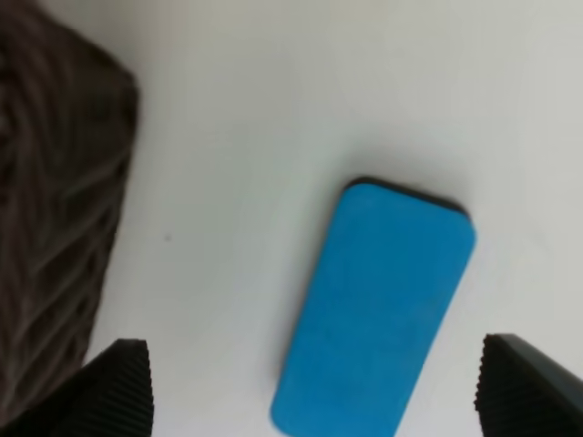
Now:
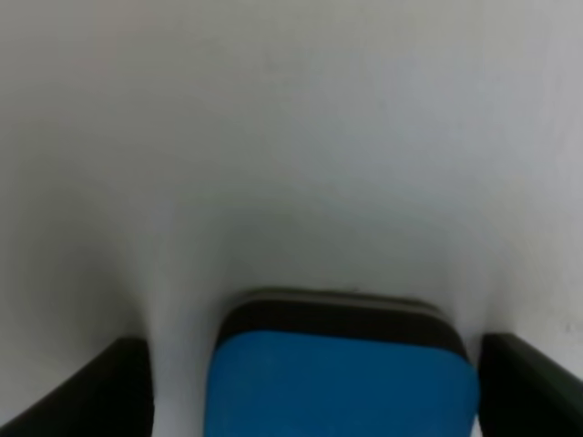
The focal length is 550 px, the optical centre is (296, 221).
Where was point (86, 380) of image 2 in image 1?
on the gripper
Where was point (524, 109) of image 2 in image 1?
[538, 107]
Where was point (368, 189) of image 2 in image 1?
[451, 134]
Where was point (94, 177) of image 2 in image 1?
[316, 101]
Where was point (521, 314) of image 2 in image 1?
[517, 218]
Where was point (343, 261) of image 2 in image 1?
[429, 170]
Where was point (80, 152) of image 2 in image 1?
[313, 87]
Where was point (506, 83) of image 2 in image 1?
[532, 92]
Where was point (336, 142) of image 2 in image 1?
[441, 106]
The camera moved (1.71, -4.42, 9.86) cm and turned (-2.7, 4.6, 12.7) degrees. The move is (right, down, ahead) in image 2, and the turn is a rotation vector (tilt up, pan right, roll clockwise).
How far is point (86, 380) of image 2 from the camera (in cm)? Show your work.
Same point in image 1: it moves with the camera, so can't triangulate
Depth by eye ≈ 10.0 cm
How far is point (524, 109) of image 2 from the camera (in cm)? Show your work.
Same point in image 1: (538, 107)
Lens distortion: small
With the camera's turn undone = (538, 107) rotated by (2.7, -4.6, -12.7) degrees = (457, 39)
Shift in y = 39 − 109 = -70 px
Pixels from centre = 39 − 221 = -182 px
Depth = (focal length × move down − pixels from centre × move ahead) / shift = (550 × (-4.42) − (-182) × 9.86) / (-70) = (-2431 − (-1794.52)) / (-70) = -636.48 / (-70) = 9.1 cm
